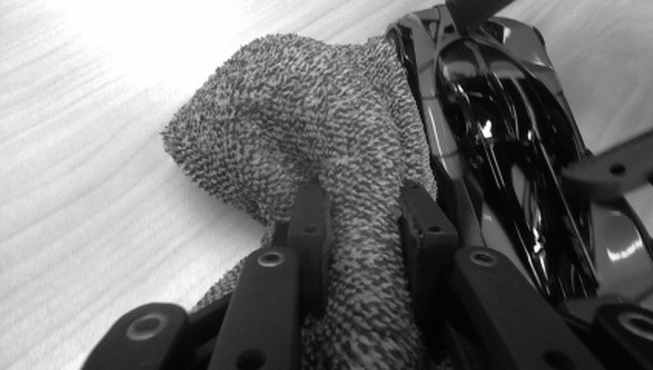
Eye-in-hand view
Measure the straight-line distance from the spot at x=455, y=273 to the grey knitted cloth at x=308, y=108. about 52 millimetres
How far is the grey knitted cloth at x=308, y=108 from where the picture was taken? about 86 millimetres
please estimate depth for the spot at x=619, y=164 about 87 millimetres
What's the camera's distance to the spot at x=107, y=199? about 122 millimetres
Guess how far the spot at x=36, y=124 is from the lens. about 131 millimetres
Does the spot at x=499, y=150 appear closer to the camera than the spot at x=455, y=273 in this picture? no
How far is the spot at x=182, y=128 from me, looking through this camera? about 93 millimetres
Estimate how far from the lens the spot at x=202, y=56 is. about 154 millimetres
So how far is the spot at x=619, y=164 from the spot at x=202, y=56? about 159 millimetres
